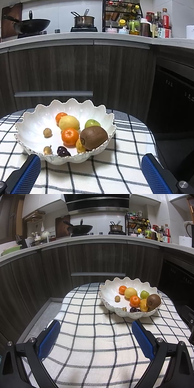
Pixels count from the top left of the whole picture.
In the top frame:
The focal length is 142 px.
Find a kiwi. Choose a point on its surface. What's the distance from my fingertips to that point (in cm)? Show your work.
Where the fingertips would meet: at (91, 155), depth: about 12.9 cm
Kiwi: at (94, 137), depth: about 30.2 cm
Ahead = object depth - fingertip depth = 30.2 - 12.9 = 17.3 cm
Right of the fingertips: about 0.6 cm
Down from the fingertips: about 1.0 cm
Straight-line distance = sqrt(ahead^2 + right^2 + down^2) = sqrt(17.3^2 + 0.6^2 + 1.0^2) = 17.3 cm
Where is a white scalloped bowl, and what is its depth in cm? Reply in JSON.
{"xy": [33, 123], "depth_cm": 43.7}
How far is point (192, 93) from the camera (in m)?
0.46
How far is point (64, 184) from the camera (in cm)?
28.2
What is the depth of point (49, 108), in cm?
48.8
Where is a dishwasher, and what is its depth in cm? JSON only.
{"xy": [187, 104], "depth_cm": 49.6}
